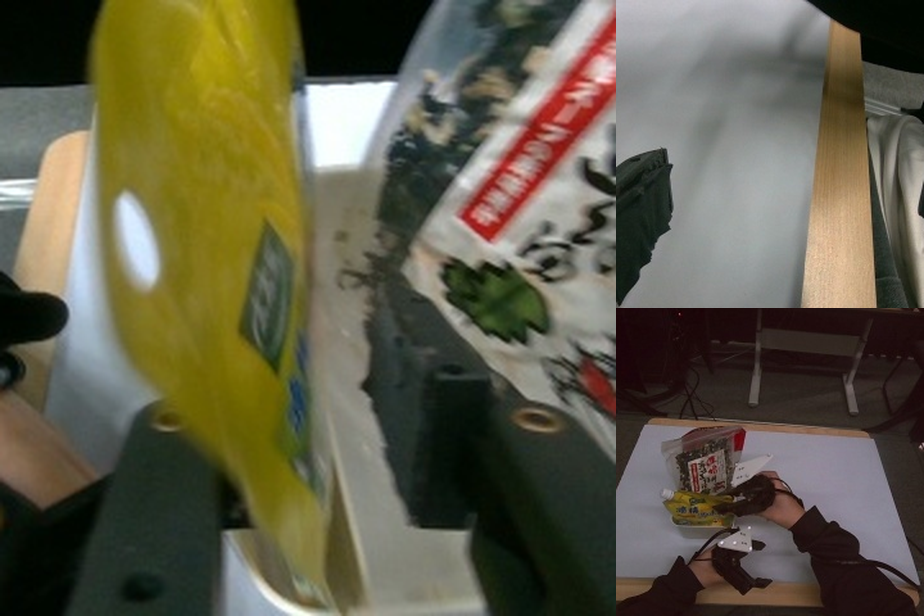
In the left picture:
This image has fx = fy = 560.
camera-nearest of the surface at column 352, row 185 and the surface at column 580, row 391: the surface at column 580, row 391
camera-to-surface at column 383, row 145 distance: 18.2 centimeters
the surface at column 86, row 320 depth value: 27.5 centimeters
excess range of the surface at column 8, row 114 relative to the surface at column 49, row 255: 109.6 centimeters
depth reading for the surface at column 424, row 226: 17.6 centimeters
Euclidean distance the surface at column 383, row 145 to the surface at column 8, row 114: 153.5 centimeters
